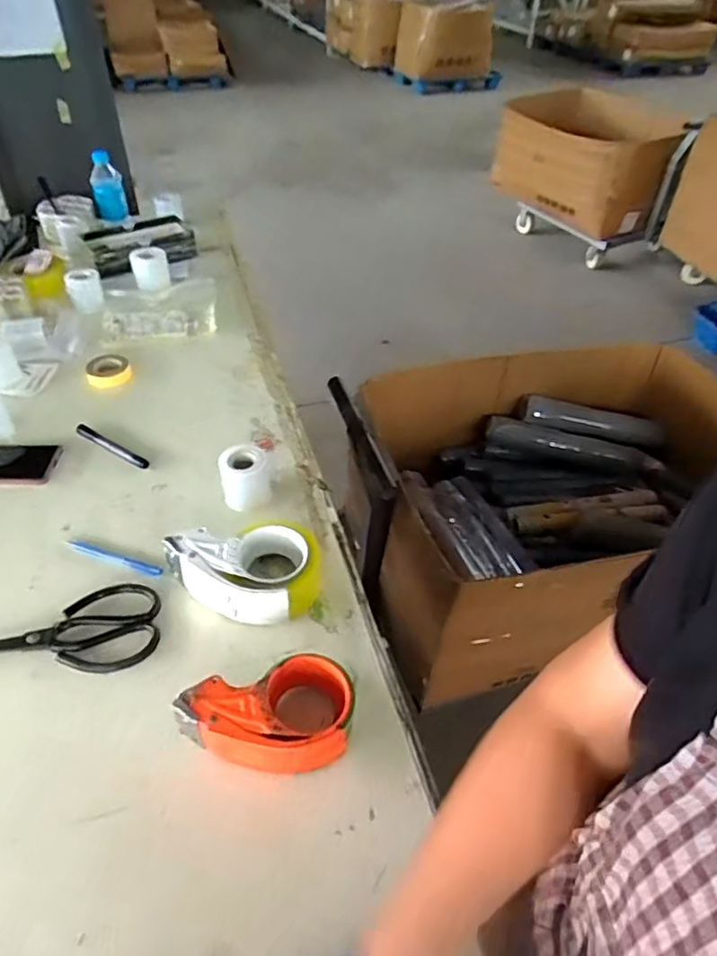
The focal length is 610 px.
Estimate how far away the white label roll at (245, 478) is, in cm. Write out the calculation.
Edges: (244, 444), (244, 512)
True size ~ 8.8 cm
Apparent size = 512 - 444 = 68 px
Distance from the camera = focal length * true size / apparent size = 610 * 8.8 / 68 = 78.9 cm
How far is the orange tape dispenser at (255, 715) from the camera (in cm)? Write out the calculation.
Edges: (180, 732), (353, 687)
True size ~ 16.6 cm
Apparent size = sqrt((353 - 180)**2 + (732 - 687)**2) = 179 px
Distance from the camera = focal length * true size / apparent size = 610 * 16.6 / 179 = 56.6 cm
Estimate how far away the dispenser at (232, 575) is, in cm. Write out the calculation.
Edges: (170, 571), (321, 559)
True size ~ 17.2 cm
Apparent size = sqrt((321 - 170)**2 + (571 - 559)**2) = 151 px
Distance from the camera = focal length * true size / apparent size = 610 * 17.2 / 151 = 69.5 cm
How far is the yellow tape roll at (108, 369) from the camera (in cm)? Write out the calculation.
Edges: (85, 371), (132, 371)
True size ~ 7.7 cm
Apparent size = 132 - 85 = 47 px
Distance from the camera = focal length * true size / apparent size = 610 * 7.7 / 47 = 99.9 cm
